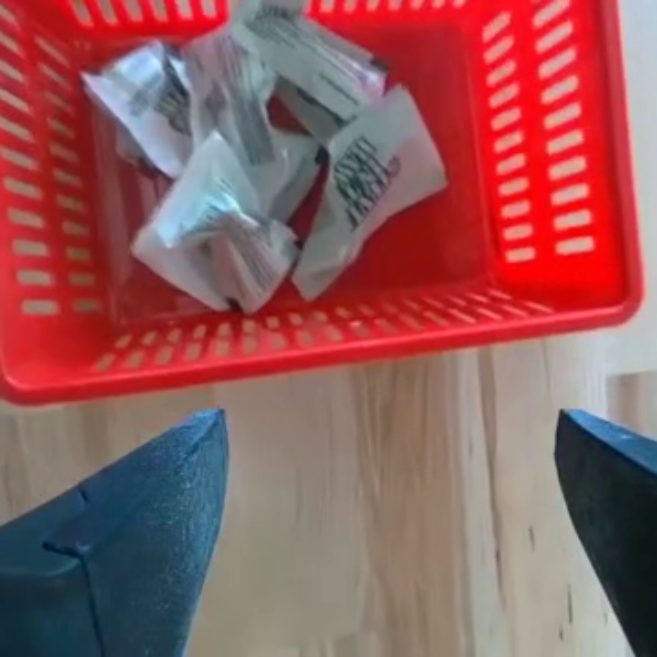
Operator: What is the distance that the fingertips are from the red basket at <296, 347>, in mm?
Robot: Roughly 37 mm
